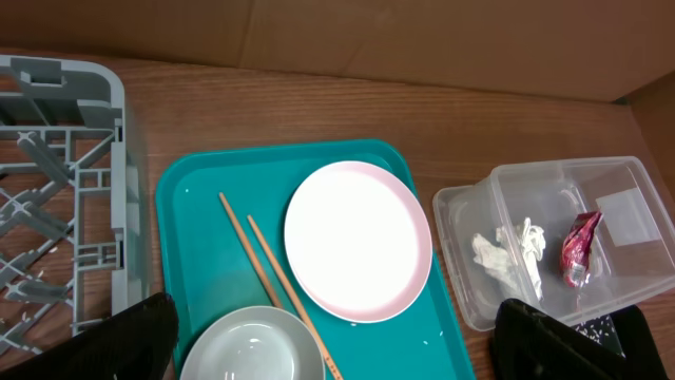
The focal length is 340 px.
How long is a straight line from the fingertips to the teal tray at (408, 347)? I need it in centimetres.
33.9 centimeters, roughly.
What's the horizontal offset of the plate at (357, 233) from the tool tip in this view? I need it in centimetres.
About 2.2 centimeters to the right.
What is the forward (approach-axis) distance from the jaw tips to the plate at (357, 233)? I need it in centimetres.
About 27.5 centimeters.
